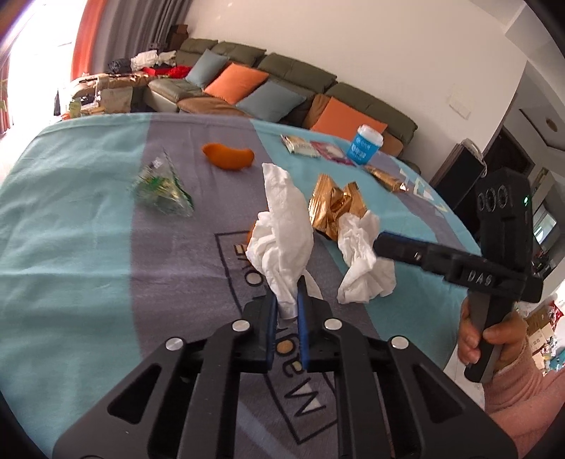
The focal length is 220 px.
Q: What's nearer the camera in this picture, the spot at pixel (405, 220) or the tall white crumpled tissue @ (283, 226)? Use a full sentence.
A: Out of the spot at pixel (405, 220) and the tall white crumpled tissue @ (283, 226), closest to the camera is the tall white crumpled tissue @ (283, 226).
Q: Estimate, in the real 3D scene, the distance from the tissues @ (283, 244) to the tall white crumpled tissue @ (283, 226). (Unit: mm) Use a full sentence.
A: The segment joining the tissues @ (283, 244) and the tall white crumpled tissue @ (283, 226) has a length of 9 mm.
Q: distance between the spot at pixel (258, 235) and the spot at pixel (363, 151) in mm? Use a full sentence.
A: The 3D distance between the spot at pixel (258, 235) and the spot at pixel (363, 151) comes to 409 mm.
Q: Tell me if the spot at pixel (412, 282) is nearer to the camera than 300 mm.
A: Yes
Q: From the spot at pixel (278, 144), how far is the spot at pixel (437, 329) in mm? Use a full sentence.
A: distance from the spot at pixel (278, 144) to the spot at pixel (437, 329) is roughly 371 mm
